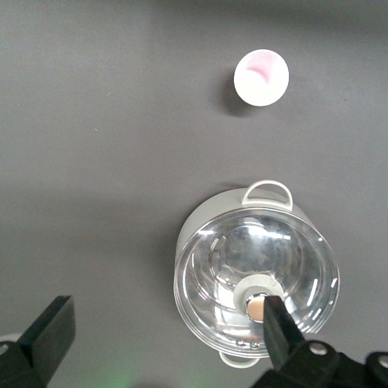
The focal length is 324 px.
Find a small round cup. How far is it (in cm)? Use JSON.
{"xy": [260, 78], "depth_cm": 52.8}
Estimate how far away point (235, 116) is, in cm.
54.4
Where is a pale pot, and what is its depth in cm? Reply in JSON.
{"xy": [201, 217], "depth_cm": 49.5}
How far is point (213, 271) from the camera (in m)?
0.572
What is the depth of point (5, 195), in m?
0.591
